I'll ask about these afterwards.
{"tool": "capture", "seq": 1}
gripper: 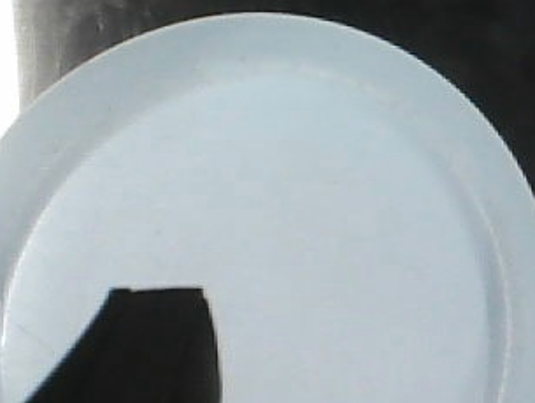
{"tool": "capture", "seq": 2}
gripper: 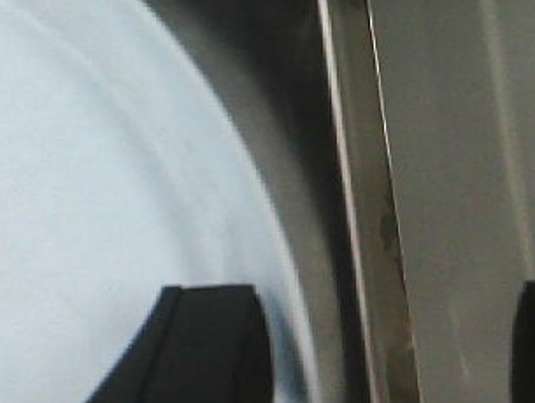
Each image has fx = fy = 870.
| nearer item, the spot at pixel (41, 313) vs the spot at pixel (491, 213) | The spot at pixel (41, 313) |
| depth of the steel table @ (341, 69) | 14.5 cm |
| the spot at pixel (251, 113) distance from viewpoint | 14.7 cm |
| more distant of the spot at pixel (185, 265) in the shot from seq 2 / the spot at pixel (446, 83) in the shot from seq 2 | The spot at pixel (446, 83) in the shot from seq 2 |
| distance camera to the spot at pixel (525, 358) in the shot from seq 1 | 24.4 cm |
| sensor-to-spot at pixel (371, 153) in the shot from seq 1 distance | 27.4 cm |
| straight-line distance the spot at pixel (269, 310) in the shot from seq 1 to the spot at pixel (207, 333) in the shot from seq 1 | 16.0 cm |
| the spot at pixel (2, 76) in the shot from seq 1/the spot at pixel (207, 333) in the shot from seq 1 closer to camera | The spot at pixel (207, 333) in the shot from seq 1 |
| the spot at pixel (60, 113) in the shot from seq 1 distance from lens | 28.6 cm |
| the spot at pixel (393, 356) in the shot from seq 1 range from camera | 25.7 cm |
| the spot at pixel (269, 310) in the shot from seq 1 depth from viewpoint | 26.9 cm |
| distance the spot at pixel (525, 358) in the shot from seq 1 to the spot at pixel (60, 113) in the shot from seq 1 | 15.9 cm |
